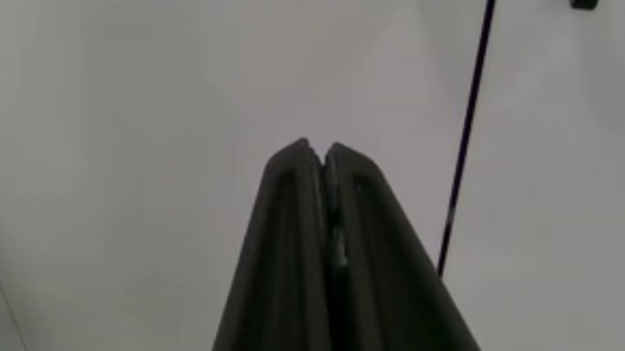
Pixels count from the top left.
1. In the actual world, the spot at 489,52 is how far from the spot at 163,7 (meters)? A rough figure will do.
approximately 0.18 meters
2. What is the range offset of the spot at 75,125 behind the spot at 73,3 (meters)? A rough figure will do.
approximately 0.06 meters
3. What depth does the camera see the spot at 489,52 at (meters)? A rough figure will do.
approximately 0.35 meters
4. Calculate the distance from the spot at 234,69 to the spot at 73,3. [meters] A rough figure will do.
approximately 0.10 meters
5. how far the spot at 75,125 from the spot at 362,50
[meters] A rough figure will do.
approximately 0.21 meters
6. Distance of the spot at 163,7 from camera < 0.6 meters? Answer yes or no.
yes
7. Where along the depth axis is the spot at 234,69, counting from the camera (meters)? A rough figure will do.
approximately 0.41 meters
